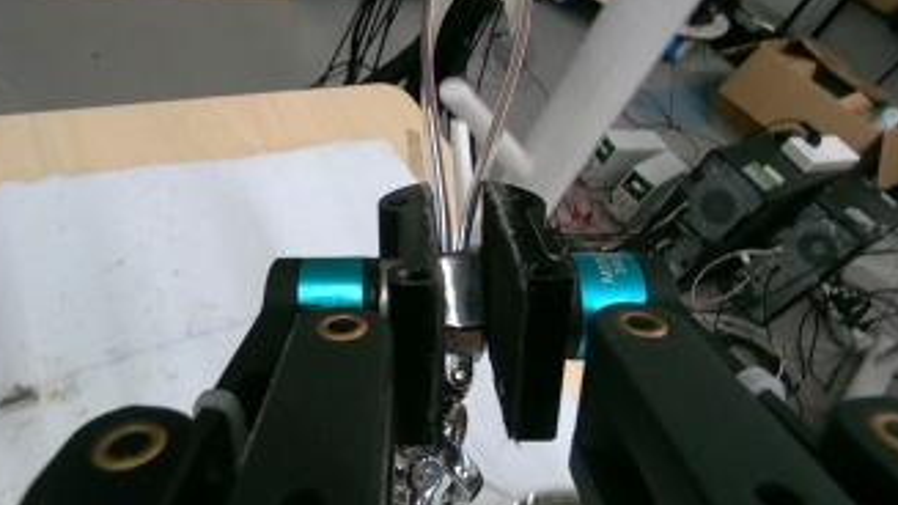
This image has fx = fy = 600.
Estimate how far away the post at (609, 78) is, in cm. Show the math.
Physical size ≈ 1.9 cm
Edges: (573, 57), (633, 92)
Size in pixels = √((633 − 573)² + (92 − 57)²) = 69 px
Distance from the camera = focal length × physical size / size in pixels = 600 × 1.9 / 69 = 16.5 cm
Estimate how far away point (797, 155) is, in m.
1.384
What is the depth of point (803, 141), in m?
1.417
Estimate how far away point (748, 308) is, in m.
1.514
